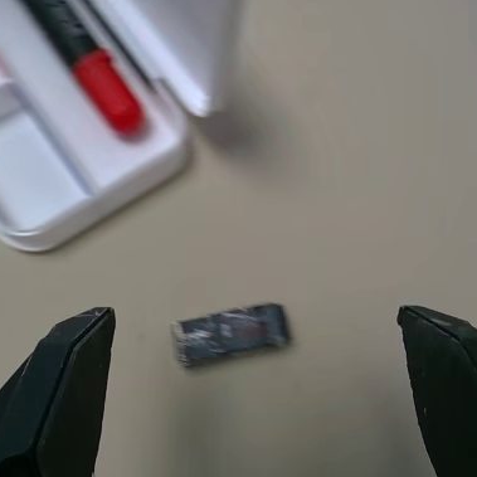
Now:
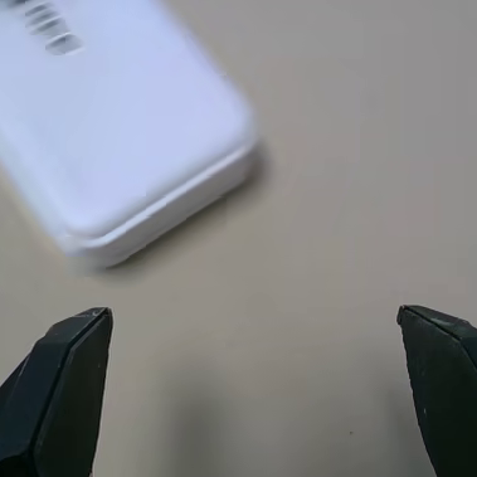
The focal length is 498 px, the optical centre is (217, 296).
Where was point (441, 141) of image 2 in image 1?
[387, 72]
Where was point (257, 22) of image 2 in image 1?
out of view
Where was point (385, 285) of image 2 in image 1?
[319, 216]
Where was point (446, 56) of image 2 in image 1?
out of view
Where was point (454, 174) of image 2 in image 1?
[400, 106]
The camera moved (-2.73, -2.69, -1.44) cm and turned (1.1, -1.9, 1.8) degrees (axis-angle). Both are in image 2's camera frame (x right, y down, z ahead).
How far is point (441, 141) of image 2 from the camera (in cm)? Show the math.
In image 1: (387, 72)
Lens distortion: small
With the camera's turn undone = (387, 72) rotated by (-1.1, 1.9, -1.8) degrees = (397, 75)
Shift in y = 75 - 141 = -66 px
Pixels from centre = 75 - 296 = -221 px
Depth = (focal length * move down - pixels from centre * move ahead) / shift = (498 * (-2.69) - (-221) * (-1.44)) / (-66) = (-1339.62 - 318.24) / (-66) = -1657.86 / (-66) = 25.1 cm
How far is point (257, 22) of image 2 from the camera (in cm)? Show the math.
In image 1: out of view, so can't triangulate
Estimated depth ≈ 25.8 cm
